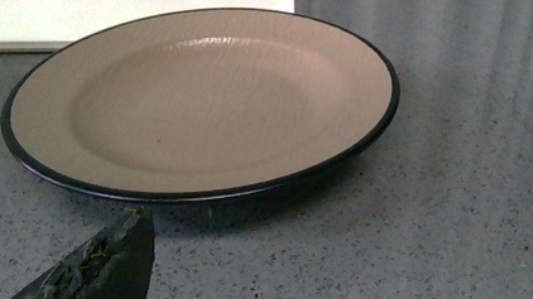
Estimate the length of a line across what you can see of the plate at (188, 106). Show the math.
Real size: about 21.5 cm
Edges: (1, 120), (398, 90)
Size in the image = sqrt((398 - 1)^2 + (120 - 90)^2) = 398 px
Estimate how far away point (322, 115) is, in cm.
31.0
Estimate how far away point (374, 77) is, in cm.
31.2
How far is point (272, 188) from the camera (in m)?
0.218
